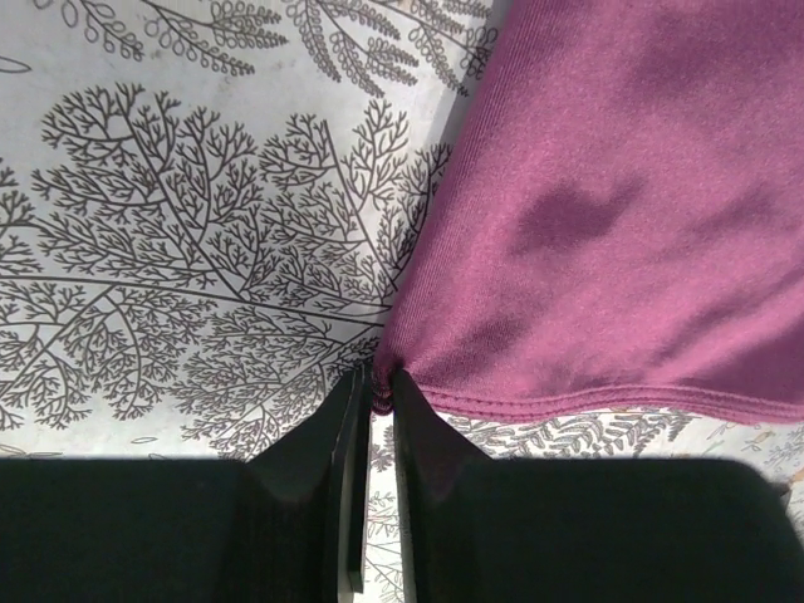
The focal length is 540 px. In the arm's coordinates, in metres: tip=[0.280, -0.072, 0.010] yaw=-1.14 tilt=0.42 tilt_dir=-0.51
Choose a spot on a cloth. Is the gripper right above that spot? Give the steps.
Cloth: pixel (666, 251)
Going straight down, the gripper lands at: (376, 372)
Offset right in the picture ≈ 0.089 m
Offset up in the picture ≈ 0.023 m
Picture right, in the arm's axes = (cos(yaw), sin(yaw)) = (cos(-1.14), sin(-1.14)) = (0.418, -0.909)
Picture up, in the arm's axes = (-sin(yaw), cos(yaw)) = (0.909, 0.418)
Move = offset right * picture right + offset up * picture up = 0.089 * (0.418, -0.909) + 0.023 * (0.909, 0.418) = (0.058, -0.071) m
Target = tip + move = (0.280, -0.072) + (0.058, -0.071) = (0.338, -0.143) m
Distance to move = sqrt(0.058^2 + (-0.071)^2) = 0.092 m
Lined up (within 0.02 m)? 0.092 >= 0.02, so no
